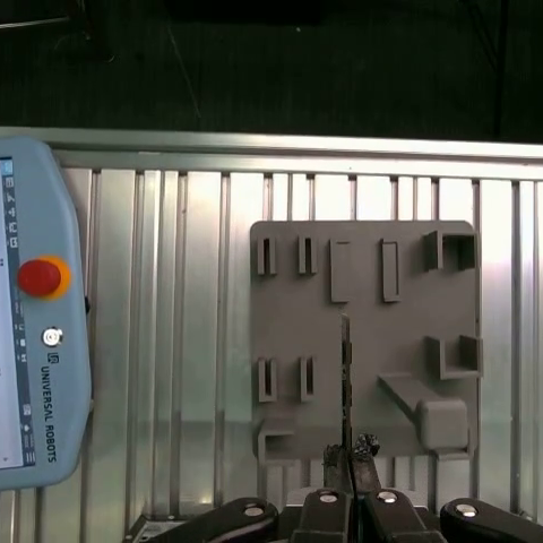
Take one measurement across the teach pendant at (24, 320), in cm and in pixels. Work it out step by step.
Actual size: about 29.4 cm
Edge pixels: (24, 136), (24, 488)
Size in pixels = 488 - 136 = 352 px
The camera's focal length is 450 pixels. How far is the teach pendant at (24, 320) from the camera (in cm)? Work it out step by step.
Distance = focal length * actual size / size in pixels = 450 * 29.4 / 352 = 37.6 cm
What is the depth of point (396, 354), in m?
0.411
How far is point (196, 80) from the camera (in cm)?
119.8
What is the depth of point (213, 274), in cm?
41.0
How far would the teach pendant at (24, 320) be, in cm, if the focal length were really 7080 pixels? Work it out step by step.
Distance = focal length * actual size / size in pixels = 7080 * 29.4 / 352 = 591.3 cm
